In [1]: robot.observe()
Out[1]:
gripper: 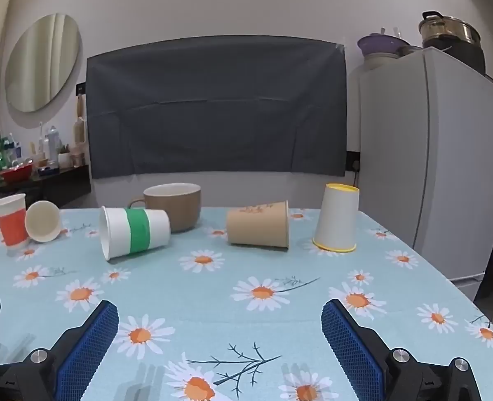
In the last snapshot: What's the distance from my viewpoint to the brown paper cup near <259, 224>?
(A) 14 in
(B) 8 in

A

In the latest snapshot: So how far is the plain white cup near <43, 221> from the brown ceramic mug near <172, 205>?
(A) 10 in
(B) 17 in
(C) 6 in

A

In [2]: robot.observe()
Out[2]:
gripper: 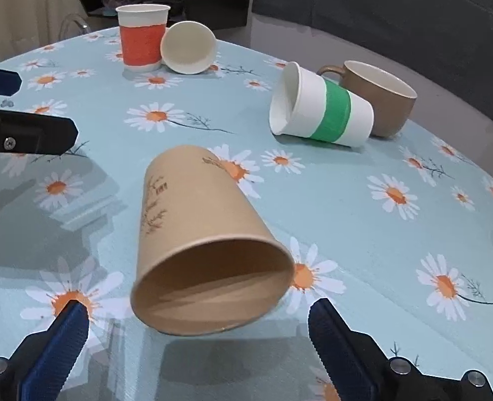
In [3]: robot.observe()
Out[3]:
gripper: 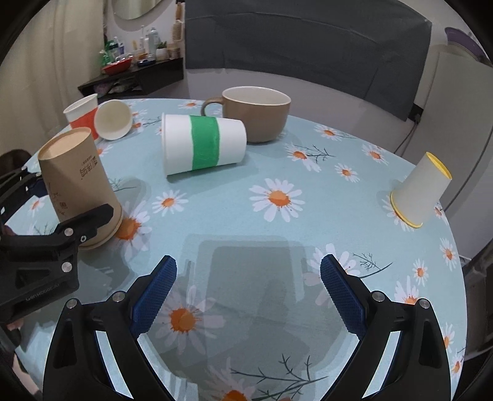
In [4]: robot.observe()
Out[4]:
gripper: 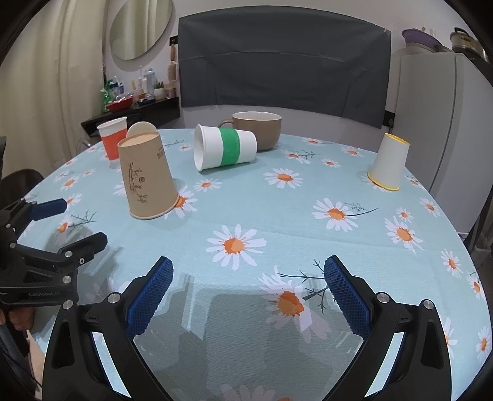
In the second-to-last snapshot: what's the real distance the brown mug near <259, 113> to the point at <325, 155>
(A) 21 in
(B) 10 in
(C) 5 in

C

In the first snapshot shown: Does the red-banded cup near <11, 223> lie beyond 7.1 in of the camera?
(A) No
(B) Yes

B

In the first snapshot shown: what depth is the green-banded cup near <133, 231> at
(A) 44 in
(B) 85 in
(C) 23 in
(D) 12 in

D

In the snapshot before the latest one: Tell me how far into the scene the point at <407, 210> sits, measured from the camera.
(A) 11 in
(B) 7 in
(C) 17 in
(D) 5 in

B

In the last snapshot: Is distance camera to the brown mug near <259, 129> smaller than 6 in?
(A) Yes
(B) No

B

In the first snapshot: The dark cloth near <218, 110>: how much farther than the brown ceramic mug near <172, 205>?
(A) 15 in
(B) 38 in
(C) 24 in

C

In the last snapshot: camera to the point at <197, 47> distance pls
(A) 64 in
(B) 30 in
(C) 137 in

B

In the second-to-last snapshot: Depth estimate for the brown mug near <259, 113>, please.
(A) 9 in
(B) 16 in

A

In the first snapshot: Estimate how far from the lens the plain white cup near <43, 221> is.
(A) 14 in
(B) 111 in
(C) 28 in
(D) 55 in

A

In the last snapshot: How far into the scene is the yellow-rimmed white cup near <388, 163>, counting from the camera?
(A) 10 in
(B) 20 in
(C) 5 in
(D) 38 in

A

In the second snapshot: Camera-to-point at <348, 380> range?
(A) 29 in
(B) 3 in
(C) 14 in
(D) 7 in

B

